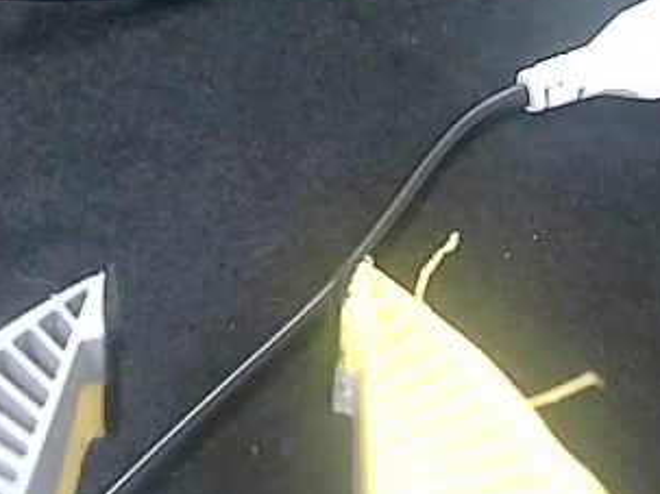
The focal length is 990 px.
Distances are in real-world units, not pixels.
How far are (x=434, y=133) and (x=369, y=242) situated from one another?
29mm

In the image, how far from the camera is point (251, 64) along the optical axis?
191 mm

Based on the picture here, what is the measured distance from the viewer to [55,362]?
11.0 cm

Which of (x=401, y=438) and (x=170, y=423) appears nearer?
(x=401, y=438)

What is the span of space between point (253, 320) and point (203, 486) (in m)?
0.03

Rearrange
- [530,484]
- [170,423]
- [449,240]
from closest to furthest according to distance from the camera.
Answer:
[530,484], [170,423], [449,240]

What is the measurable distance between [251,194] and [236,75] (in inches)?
0.98

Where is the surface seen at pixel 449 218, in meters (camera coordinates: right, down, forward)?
(0.022, -0.005, 0.191)

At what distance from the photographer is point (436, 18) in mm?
205

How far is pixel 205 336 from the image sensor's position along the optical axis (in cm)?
17.0

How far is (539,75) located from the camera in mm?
199

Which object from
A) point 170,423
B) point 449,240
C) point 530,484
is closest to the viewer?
point 530,484

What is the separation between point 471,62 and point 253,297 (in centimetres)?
6.9

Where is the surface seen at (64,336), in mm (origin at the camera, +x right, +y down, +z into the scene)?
(-31, 11, 115)

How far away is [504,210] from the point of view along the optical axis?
0.640ft

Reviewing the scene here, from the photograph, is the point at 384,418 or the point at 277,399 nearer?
the point at 384,418

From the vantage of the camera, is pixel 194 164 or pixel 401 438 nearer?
pixel 401 438

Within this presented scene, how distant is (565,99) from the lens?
201mm

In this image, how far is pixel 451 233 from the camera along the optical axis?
19.0cm

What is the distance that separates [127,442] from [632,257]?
0.335 feet

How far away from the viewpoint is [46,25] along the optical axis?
7.15 inches

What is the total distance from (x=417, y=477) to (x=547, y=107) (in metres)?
0.12

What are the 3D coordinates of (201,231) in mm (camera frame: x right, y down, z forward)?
(-23, -3, 176)
